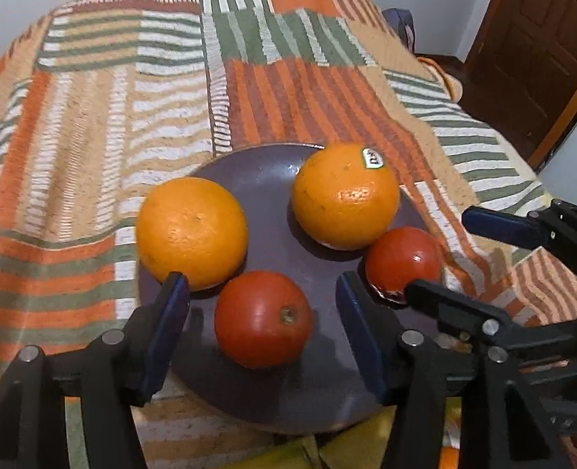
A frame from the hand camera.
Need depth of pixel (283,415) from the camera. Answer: 14.1 centimeters
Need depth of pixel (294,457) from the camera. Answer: 11.9 centimeters
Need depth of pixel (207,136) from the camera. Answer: 23.2 centimeters
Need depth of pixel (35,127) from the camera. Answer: 18.6 centimeters
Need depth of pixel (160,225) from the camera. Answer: 14.3 centimeters
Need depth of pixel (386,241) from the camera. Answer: 17.1 centimeters
